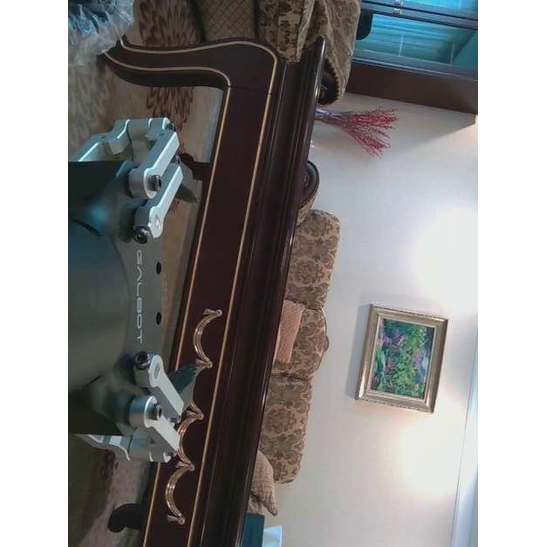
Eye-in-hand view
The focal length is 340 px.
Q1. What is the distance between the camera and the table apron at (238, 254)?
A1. 0.74 m

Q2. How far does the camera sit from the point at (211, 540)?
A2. 0.71 m

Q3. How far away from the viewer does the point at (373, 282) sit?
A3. 2.93 m

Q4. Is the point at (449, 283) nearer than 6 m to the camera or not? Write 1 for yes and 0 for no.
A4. 1

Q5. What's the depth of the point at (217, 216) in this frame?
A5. 0.75 m

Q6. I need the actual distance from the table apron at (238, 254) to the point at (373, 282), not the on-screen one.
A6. 2.38 m

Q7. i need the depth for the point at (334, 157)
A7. 2.95 m

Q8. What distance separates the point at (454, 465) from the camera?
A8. 2.88 m

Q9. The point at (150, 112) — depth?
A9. 1.11 m

